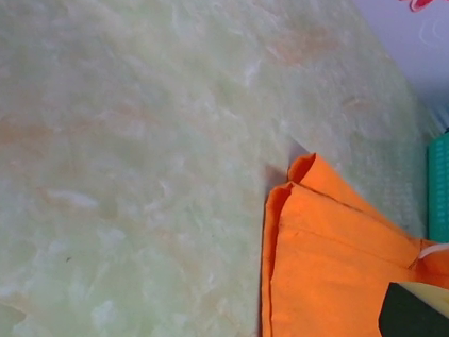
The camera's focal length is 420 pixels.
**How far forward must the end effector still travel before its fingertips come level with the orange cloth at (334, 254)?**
20.6 centimeters

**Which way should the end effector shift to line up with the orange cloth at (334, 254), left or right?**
right

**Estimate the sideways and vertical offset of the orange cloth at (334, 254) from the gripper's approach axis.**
right 13.7 centimeters and down 18.9 centimeters

